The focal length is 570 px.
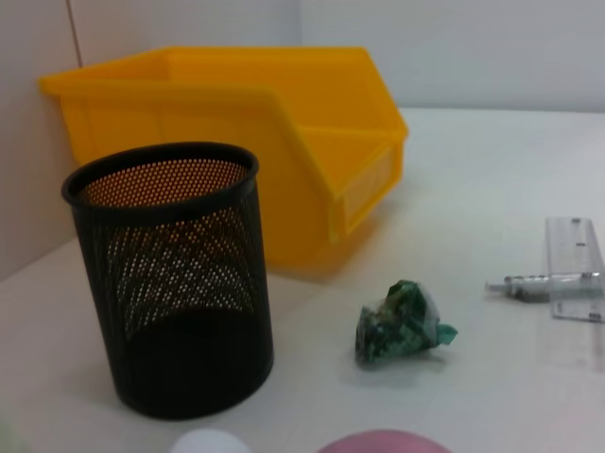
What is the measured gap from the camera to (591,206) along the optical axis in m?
0.436

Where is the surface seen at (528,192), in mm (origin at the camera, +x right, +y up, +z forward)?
(188, 30, 470)

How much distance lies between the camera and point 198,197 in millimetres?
220

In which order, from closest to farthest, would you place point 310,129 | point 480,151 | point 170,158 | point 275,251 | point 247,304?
point 247,304, point 170,158, point 275,251, point 310,129, point 480,151

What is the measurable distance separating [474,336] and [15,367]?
23.9 cm

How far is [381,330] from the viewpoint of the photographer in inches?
10.96

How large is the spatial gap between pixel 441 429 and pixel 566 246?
194 millimetres

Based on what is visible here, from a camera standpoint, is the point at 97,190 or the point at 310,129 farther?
the point at 310,129

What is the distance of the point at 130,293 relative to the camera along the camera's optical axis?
9.20 inches

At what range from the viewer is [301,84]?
1.470 feet

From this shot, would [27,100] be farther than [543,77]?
No

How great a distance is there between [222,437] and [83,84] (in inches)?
9.77

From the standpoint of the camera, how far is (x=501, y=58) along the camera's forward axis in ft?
2.270

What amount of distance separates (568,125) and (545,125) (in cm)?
2.2

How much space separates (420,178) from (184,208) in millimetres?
335

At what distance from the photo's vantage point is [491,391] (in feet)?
0.862

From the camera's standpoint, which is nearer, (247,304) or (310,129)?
(247,304)

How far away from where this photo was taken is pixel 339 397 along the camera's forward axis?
0.869 feet

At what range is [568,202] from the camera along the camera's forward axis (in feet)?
1.459

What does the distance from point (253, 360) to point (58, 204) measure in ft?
0.772

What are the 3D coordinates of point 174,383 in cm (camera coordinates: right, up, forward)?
(-5.3, -6.7, 25.0)

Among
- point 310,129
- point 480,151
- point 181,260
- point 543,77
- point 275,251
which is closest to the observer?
point 181,260

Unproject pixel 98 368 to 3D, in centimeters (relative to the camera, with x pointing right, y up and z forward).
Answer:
(-10.1, -7.2, 29.8)
